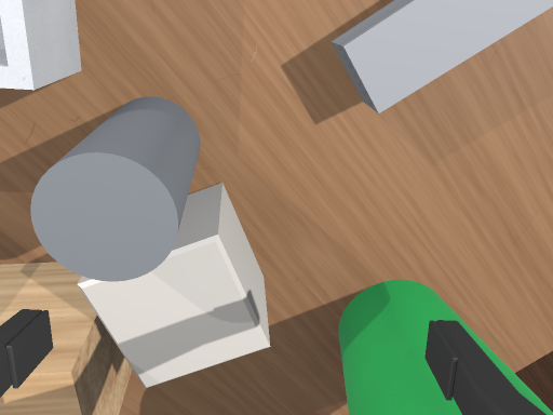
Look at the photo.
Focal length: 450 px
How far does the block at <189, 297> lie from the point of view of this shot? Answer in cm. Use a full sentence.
Relative to the camera, the block at <189, 297> sits at a depth of 15.0 cm.
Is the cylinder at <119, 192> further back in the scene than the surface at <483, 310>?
no
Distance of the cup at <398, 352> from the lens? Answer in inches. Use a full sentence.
The cup at <398, 352> has a depth from the camera of 6.5 in.
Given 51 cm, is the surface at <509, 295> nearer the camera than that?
yes
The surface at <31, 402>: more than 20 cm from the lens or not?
no
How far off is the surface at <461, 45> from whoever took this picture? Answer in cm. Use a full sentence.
The depth of the surface at <461, 45> is 15.0 cm.
